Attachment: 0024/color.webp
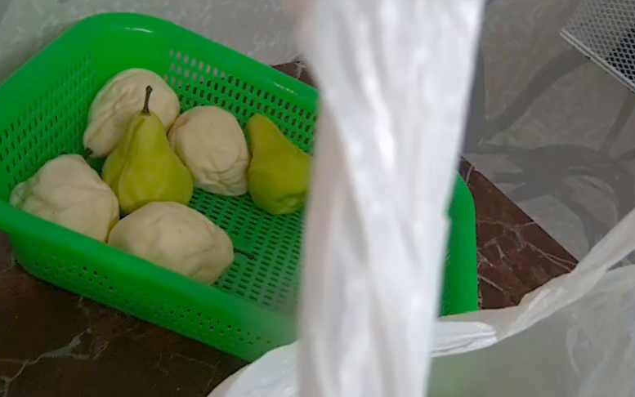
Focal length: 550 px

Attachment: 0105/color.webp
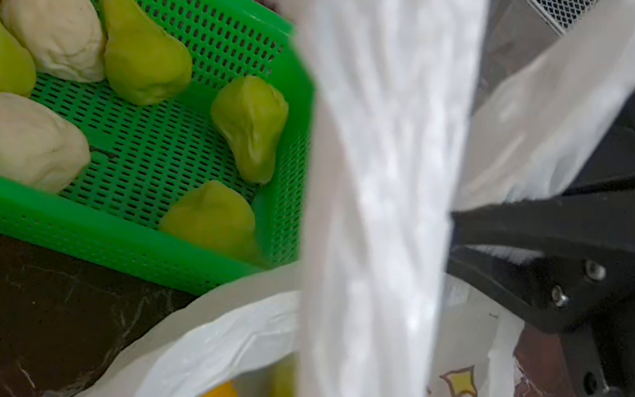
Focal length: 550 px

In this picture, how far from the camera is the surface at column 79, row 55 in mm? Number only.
447
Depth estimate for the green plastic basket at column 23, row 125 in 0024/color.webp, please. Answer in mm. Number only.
411
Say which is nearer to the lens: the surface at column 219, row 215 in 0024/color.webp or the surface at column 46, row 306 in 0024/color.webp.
surface at column 46, row 306 in 0024/color.webp
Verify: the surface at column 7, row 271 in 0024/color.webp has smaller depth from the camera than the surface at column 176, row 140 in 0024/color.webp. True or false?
true
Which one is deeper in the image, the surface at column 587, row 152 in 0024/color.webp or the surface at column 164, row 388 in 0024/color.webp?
surface at column 587, row 152 in 0024/color.webp
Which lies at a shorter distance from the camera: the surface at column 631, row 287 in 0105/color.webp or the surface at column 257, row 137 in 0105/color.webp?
surface at column 631, row 287 in 0105/color.webp
